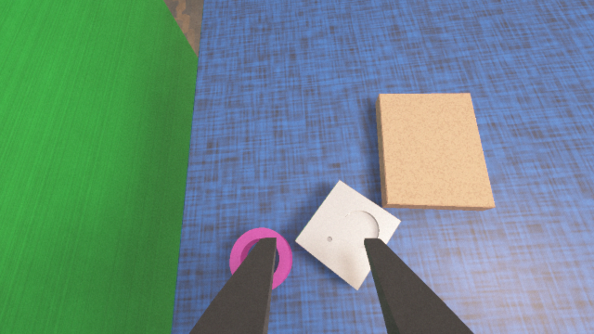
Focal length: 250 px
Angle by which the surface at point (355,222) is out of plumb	90°
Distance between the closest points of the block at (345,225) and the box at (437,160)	0.007 m
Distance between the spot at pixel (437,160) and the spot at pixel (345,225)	0.100 m
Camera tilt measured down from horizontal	69°
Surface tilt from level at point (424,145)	0°
